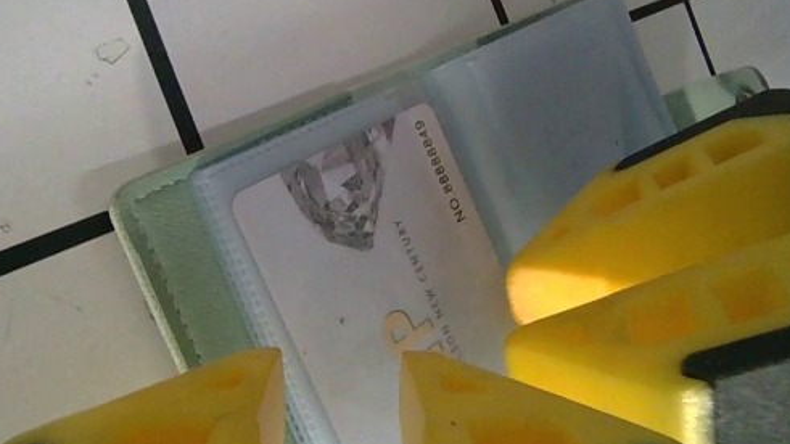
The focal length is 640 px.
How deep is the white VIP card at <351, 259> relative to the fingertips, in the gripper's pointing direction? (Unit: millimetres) Around 37 millimetres
